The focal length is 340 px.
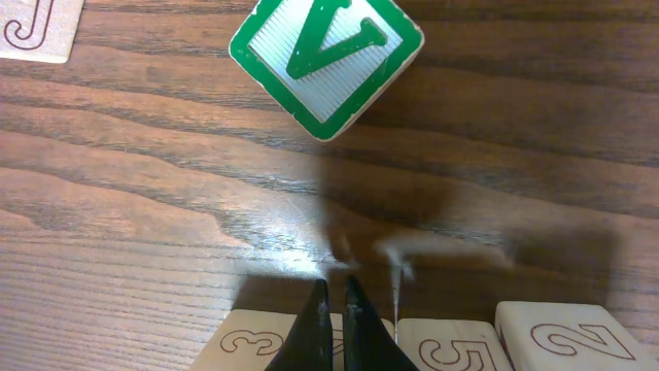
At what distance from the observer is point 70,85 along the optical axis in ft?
0.370

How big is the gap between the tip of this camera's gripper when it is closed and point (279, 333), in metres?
0.025

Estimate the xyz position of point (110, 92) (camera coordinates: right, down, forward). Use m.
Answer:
(-0.072, -0.031, 0.111)

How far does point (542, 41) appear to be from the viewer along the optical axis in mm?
85

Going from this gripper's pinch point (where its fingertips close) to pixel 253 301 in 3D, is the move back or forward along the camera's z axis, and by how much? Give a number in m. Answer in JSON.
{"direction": "forward", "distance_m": 0.026}

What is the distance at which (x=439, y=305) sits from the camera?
108 mm

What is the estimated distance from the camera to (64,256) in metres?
0.132

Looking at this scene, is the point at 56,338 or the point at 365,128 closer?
the point at 365,128

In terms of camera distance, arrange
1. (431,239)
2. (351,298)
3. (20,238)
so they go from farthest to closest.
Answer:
(20,238), (431,239), (351,298)

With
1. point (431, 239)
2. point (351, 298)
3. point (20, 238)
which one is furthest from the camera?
point (20, 238)

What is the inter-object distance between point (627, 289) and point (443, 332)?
0.054 meters

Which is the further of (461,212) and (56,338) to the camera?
(56,338)

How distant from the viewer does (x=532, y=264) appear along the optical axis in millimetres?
99

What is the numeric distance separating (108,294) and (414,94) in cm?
13.8

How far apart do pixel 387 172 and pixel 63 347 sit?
16.0 cm

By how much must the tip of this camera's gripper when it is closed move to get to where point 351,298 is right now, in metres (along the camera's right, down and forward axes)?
(0.006, -0.008, -0.015)

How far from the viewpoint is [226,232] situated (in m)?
0.116

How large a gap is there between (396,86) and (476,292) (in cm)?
6.8

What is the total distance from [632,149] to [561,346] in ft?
0.178

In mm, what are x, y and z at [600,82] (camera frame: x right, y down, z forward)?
(70, -26, 85)

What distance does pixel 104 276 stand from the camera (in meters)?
0.131

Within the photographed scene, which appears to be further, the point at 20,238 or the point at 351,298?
the point at 20,238

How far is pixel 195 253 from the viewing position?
12.0 centimetres

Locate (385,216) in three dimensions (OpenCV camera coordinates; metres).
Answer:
(0.018, 0.010, 0.104)

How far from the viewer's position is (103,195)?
0.399ft

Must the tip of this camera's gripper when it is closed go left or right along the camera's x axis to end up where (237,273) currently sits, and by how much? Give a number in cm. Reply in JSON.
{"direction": "left", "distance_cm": 3.1}
